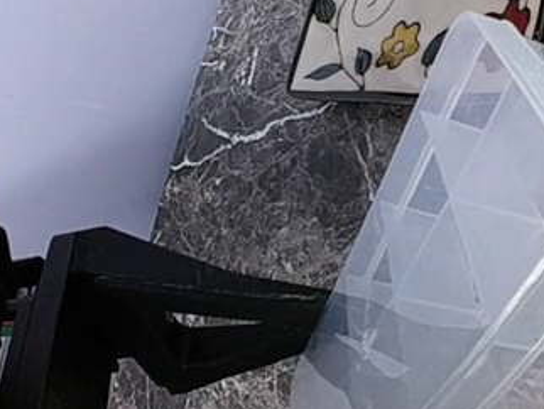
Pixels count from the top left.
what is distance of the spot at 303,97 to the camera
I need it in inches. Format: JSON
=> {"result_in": 15}
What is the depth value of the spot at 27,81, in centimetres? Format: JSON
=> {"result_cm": 57}
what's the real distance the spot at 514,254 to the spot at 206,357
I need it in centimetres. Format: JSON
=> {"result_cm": 13}
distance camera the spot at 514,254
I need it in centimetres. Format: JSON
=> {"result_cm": 7}
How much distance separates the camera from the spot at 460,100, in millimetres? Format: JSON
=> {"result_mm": 104}
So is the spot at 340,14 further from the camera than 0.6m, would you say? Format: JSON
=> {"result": false}
